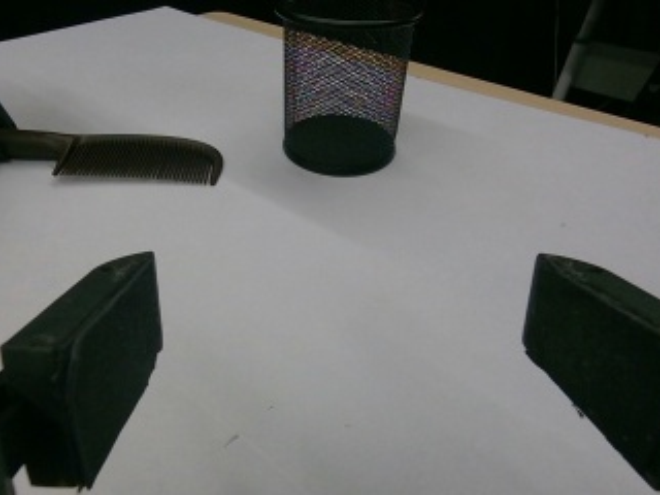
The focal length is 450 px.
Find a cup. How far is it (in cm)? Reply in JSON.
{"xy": [343, 87], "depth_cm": 26.6}
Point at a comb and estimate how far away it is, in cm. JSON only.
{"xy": [137, 157], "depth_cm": 30.8}
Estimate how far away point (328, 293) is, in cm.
22.4
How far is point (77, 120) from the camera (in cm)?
36.0
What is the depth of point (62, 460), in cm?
6.2
